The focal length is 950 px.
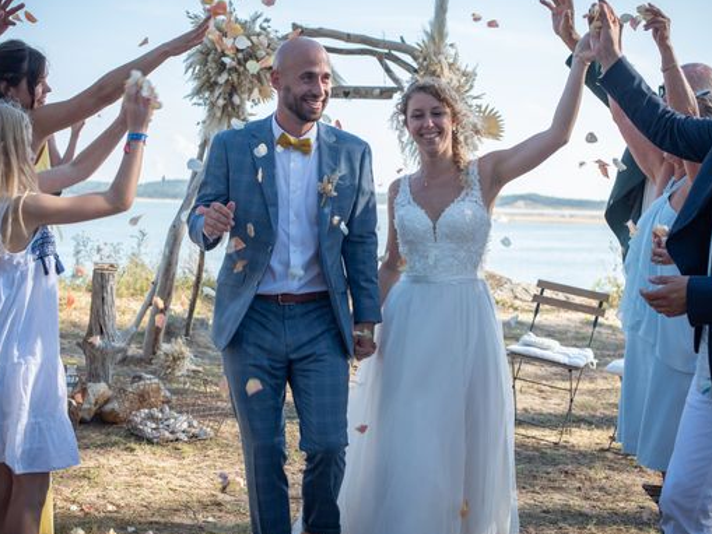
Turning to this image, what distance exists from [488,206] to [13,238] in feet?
7.87

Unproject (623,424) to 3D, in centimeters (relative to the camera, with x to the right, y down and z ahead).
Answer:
(146, 86, 522)

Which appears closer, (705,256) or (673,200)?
(705,256)

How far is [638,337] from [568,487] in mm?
1787

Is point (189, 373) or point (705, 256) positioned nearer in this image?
point (705, 256)

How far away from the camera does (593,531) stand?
5508mm

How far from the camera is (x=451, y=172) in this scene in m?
5.01

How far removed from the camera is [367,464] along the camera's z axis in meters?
4.88

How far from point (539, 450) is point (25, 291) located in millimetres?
4773

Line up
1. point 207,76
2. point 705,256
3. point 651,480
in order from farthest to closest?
point 207,76 > point 651,480 > point 705,256

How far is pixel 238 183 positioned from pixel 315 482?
4.69 ft

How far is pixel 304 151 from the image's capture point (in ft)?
14.8

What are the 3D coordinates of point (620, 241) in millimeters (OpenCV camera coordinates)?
(1760, -173, 6305)

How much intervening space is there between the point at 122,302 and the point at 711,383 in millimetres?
10854

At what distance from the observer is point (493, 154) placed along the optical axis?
501 cm

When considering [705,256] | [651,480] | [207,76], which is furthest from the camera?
[207,76]

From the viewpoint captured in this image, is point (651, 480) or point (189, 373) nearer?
point (651, 480)

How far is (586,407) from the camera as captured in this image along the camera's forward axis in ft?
30.3

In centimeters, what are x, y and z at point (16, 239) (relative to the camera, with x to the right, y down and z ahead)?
(-134, -11, 373)

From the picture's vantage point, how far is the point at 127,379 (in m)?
8.78

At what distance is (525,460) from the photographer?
713 cm

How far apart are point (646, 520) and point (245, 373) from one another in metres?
2.87

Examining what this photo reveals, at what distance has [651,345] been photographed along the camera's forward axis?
16.2 feet
